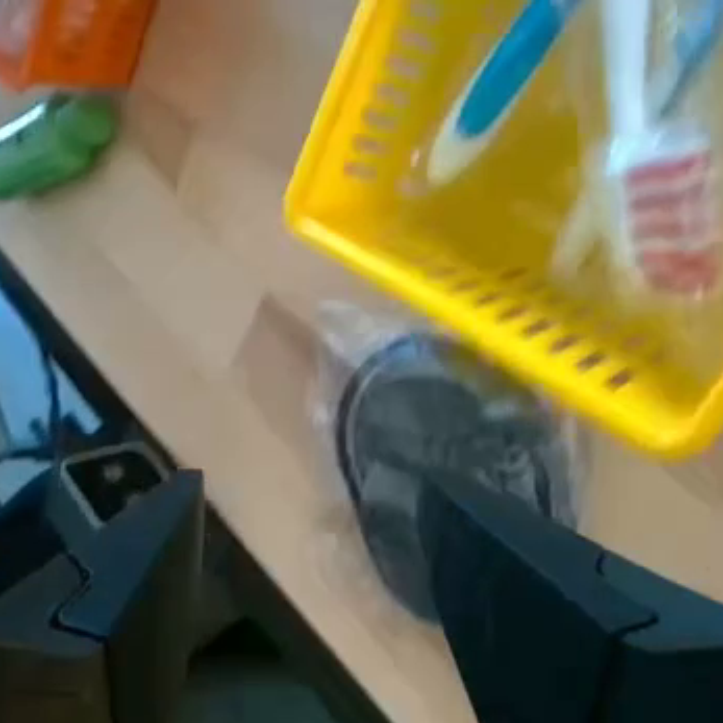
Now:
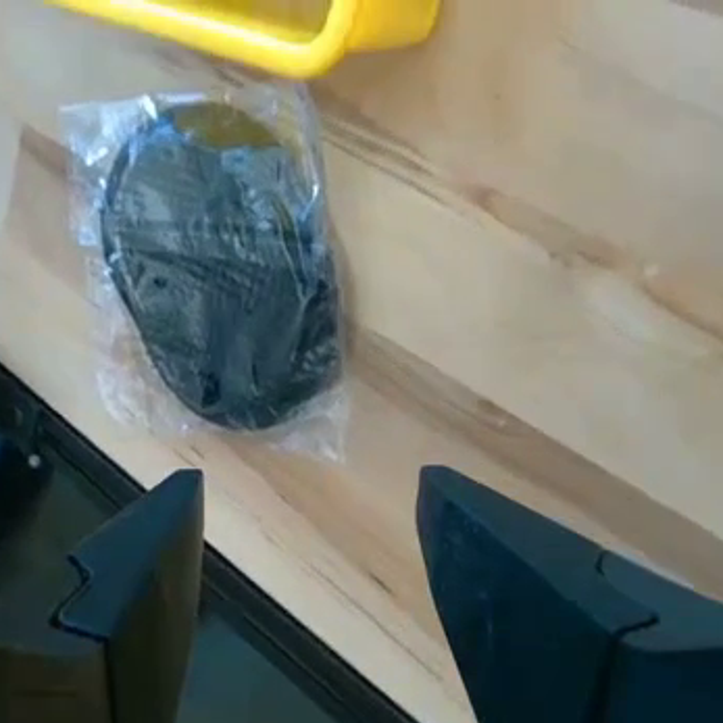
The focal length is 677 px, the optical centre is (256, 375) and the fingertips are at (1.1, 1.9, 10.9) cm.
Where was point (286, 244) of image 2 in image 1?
[537, 499]
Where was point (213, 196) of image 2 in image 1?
[468, 432]
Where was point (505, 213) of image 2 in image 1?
out of view
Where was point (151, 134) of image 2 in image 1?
[407, 353]
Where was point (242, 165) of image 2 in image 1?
[507, 420]
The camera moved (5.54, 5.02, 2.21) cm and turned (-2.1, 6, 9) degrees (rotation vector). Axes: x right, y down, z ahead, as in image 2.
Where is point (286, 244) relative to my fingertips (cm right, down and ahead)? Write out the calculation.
Match in image 1: (537, 499)
Lens distortion: small
With the camera's turn undone = (537, 499) rotated by (2.1, -6, -9) degrees = (469, 431)
Parallax in y = 431 - 244 = 187 px
Pixels from centre = 431 - 375 = 56 px
Depth = (focal length × move down - pixels from centre × move ahead) / parallax = (677 × 5.02 - 56 × 2.21) / 187 = (3398.54 - 123.76) / 187 = 3274.78 / 187 = 17.5 cm
Right of the camera = (x - centre x) × depth / focal length = (286 - 256) × 17.5 / 677 = 0.8 cm
Down from the camera = (y - centre y) × depth / focal length = (244 - 375) × 17.5 / 677 = -3.4 cm
From the fingertips = (right, down, depth) - fingertips = (0.8, -3.4, 17.5) - (1.1, 1.9, 10.9) = (-0.3, -5.3, 6.6) cm
Between the fingers? no
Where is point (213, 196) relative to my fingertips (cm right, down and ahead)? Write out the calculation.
Match in image 1: (468, 432)
Lens distortion: small
With the camera's turn undone = (468, 432) rotated by (2.1, -6, -9) degrees = (397, 379)
Parallax in x = 397 - 213 = 184 px
Pixels from centre = 397 - 256 = 141 px
Depth = (focal length × move right - pixels from centre × move ahead) / parallax = (677 × 5.54 - 141 × 2.21) / 184 = (3750.58 - 311.61) / 184 = 3438.97 / 184 = 18.7 cm
Right of the camera = (x - centre x) × depth / focal length = (213 - 256) × 18.7 / 677 = -1.2 cm
Down from the camera = (y - centre y) × depth / focal length = (196 - 375) × 18.7 / 677 = -4.9 cm
From the fingertips = (right, down, depth) - fingertips = (-1.2, -4.9, 18.7) - (1.1, 1.9, 10.9) = (-2.3, -6.8, 7.8) cm
Between the fingers? no
